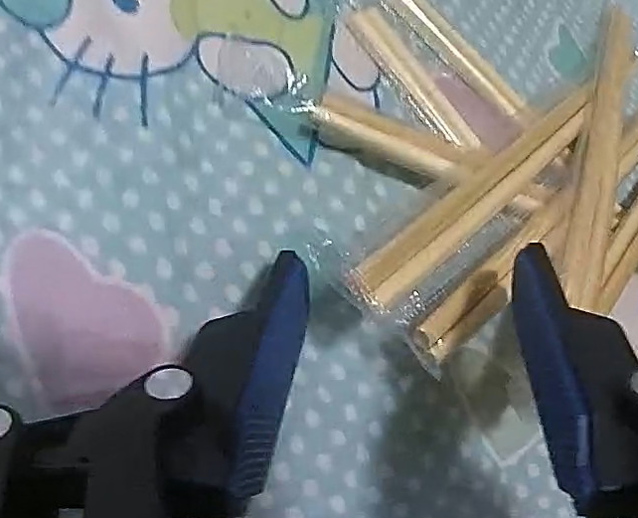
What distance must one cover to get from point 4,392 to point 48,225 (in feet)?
0.109

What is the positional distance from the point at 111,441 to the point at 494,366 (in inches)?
3.93

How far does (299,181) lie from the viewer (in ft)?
0.457

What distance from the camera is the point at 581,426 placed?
0.245ft

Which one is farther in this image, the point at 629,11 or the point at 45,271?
the point at 629,11

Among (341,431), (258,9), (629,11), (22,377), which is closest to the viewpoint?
(22,377)

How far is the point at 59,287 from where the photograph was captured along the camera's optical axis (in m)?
0.109

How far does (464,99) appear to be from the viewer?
171mm

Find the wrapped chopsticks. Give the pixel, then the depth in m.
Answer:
(502, 187), 0.148 m

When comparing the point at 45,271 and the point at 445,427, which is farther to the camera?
the point at 445,427

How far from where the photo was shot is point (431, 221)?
0.136 meters

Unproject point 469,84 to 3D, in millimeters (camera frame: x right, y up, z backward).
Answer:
(45, 52, -174)

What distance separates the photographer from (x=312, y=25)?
155 millimetres

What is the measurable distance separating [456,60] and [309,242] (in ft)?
0.260

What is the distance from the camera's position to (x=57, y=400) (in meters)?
0.103

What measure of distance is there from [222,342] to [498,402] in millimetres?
78

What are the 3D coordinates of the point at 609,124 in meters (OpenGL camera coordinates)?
(0.091, 0.040, -0.174)

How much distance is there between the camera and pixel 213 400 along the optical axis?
0.276ft
